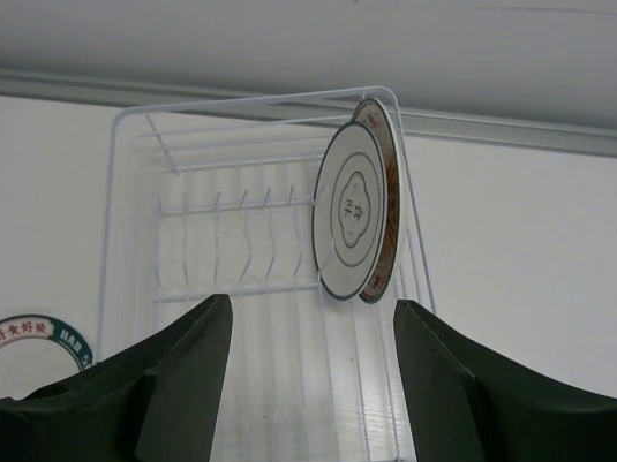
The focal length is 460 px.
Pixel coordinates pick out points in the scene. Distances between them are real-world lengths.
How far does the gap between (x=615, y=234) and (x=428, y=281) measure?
247 millimetres

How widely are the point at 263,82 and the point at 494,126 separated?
12.76 inches

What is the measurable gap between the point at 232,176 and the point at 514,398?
55.3 centimetres

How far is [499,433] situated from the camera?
6.5 cm

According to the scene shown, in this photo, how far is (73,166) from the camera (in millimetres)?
616

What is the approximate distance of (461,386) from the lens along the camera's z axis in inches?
3.16

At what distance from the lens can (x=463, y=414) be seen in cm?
8.0

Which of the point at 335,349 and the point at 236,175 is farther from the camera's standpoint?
the point at 236,175

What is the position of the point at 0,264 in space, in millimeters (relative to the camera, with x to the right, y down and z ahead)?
(-382, 42, 564)

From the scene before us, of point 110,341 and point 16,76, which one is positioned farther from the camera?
point 16,76

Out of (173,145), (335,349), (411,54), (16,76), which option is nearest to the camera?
(335,349)

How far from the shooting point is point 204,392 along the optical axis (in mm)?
115

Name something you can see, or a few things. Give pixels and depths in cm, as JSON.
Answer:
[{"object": "orange-centred plate", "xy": [391, 227], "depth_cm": 38.7}, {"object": "table-edge rail", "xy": [517, 123], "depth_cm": 61.6}, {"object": "greyish plate", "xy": [350, 221], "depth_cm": 47.2}]

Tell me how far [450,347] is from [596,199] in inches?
22.88

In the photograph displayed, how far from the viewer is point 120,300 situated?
539mm

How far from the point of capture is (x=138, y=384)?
0.078m

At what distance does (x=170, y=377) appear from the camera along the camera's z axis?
0.291 ft

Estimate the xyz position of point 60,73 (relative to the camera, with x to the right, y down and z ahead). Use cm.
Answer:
(-36.7, -23.4, 68.0)
